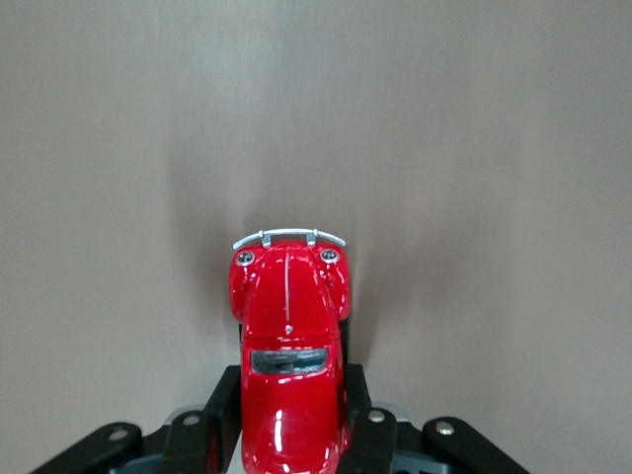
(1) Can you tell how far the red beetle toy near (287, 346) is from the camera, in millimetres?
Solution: 133 millimetres
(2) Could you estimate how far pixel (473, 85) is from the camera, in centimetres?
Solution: 14.7 centimetres
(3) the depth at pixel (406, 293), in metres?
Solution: 0.159 metres
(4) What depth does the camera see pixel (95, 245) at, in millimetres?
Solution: 151 millimetres
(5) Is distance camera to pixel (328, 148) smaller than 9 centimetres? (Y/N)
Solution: N
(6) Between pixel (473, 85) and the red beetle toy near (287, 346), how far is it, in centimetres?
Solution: 12.1 centimetres
